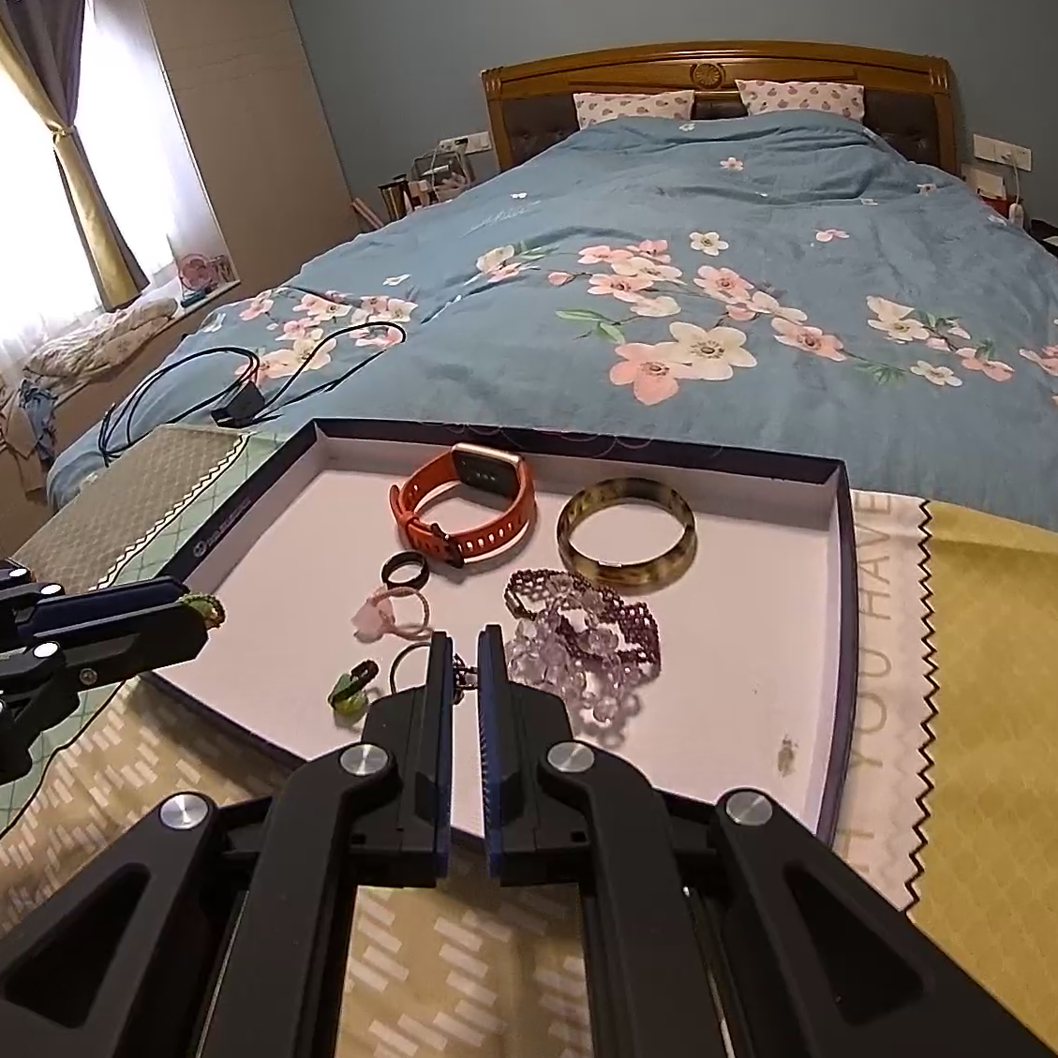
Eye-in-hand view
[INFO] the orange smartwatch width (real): 6.6 centimetres.
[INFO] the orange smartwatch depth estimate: 28.6 centimetres.
